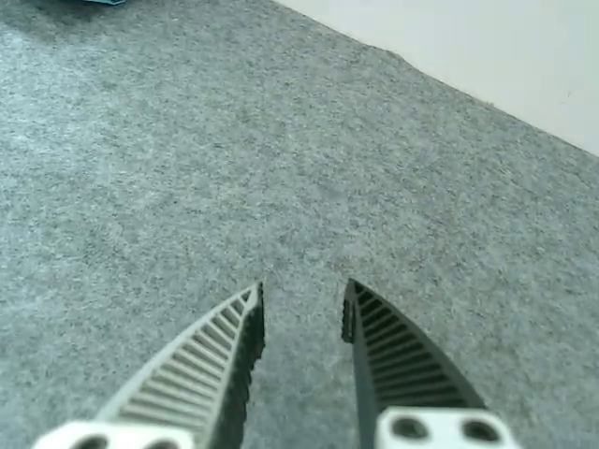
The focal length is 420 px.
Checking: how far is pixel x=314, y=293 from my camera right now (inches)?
9.0 inches.

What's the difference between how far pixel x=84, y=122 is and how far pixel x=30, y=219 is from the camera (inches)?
2.0 inches.

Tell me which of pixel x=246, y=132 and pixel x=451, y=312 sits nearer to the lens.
Pixel x=451, y=312.

